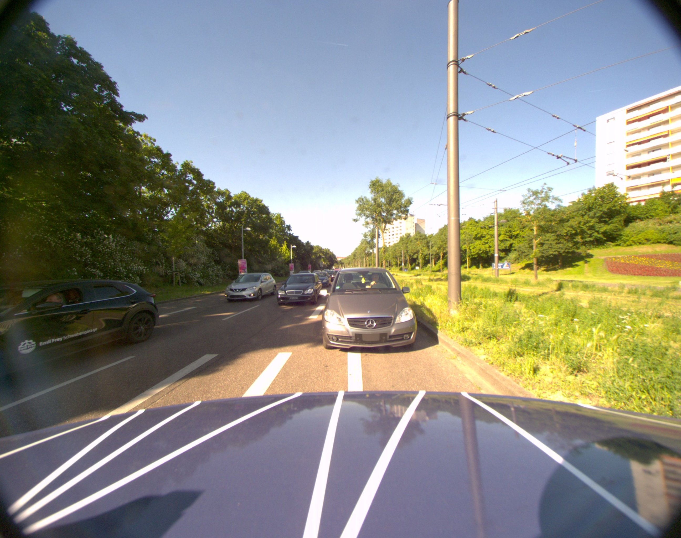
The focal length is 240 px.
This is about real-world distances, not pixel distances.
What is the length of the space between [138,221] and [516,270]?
50735 mm

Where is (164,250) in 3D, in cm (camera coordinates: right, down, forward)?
(-1531, -183, 2066)

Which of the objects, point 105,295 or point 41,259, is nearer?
point 105,295

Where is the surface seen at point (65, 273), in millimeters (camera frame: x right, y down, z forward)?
(-13422, 103, 11593)

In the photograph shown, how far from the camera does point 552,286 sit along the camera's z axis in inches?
604

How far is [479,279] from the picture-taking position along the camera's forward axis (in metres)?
21.5

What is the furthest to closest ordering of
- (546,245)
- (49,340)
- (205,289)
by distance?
(546,245) → (205,289) → (49,340)

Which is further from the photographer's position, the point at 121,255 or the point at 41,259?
the point at 121,255

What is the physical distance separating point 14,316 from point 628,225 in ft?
190

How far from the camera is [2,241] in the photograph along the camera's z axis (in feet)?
35.0

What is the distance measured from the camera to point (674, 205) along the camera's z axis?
35744 mm

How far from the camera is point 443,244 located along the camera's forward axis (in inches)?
1458

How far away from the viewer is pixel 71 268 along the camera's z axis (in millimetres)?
12788

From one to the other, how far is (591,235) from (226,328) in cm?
5221

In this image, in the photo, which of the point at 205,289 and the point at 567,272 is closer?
the point at 205,289

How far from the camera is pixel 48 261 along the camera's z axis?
470 inches

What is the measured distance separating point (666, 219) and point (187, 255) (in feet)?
199

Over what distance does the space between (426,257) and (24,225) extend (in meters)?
79.4

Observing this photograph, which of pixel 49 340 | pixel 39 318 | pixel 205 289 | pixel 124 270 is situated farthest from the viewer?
pixel 205 289

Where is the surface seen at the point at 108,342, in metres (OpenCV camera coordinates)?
(-4.69, 1.43, 4.82)

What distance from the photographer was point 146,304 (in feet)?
18.7

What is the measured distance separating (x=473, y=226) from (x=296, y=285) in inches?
1939

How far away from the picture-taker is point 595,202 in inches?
1377
